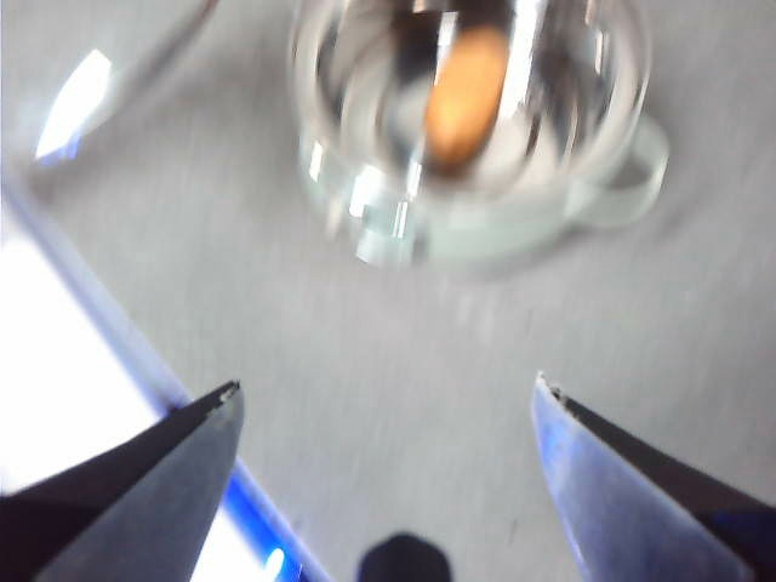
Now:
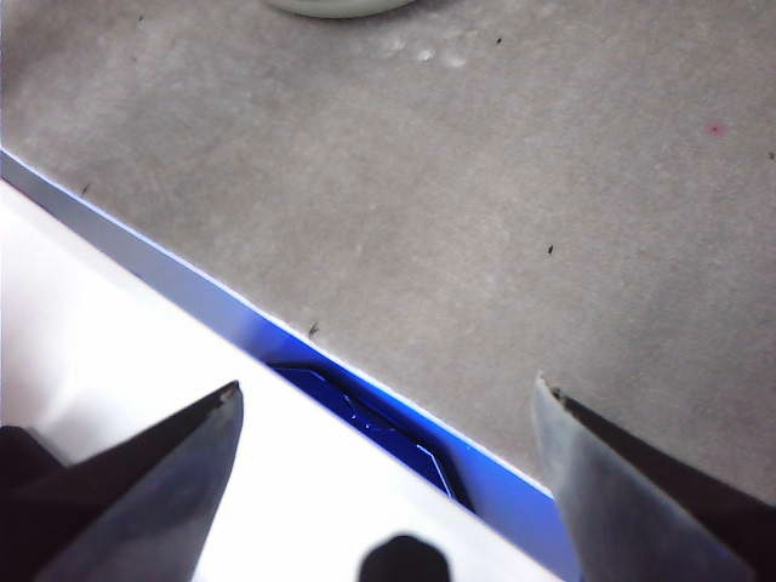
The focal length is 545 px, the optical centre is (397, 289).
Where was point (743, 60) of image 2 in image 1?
[723, 428]
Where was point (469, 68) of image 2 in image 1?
[499, 341]
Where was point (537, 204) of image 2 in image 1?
[515, 495]
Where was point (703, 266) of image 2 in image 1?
out of view
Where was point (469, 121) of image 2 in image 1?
[484, 393]
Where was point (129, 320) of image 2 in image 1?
hidden
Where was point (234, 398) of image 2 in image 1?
on the gripper
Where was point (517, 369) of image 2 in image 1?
out of view
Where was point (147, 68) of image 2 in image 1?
[222, 225]
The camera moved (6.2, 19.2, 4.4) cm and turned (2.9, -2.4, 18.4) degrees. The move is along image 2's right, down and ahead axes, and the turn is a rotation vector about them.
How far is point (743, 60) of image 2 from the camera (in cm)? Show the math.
Match in image 1: (723, 428)
Lens distortion: small
Without the rotation = (723, 428) rotated by (-2.9, 2.4, -18.4) degrees = (791, 343)
Parallax in y = 343 - 60 = 283 px
Pixels from centre = 343 - 289 = 54 px
Depth = (focal length * move down - pixels from centre * move ahead) / parallax = (545 * 19.2 - 54 * 4.4) / 283 = (10464 - 237.6) / 283 = 10226.4 / 283 = 36.1 cm
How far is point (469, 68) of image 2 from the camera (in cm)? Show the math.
Match in image 1: (499, 341)
Lens distortion: small
Without the rotation = (499, 341) rotated by (-2.9, 2.4, -18.4) degrees = (539, 330)
Parallax in y = 330 - 68 = 262 px
Pixels from centre = 330 - 289 = 41 px
Depth = (focal length * move down - pixels from centre * move ahead) / parallax = (545 * 19.2 - 41 * 4.4) / 262 = (10464 - 180.4) / 262 = 10283.6 / 262 = 39.3 cm
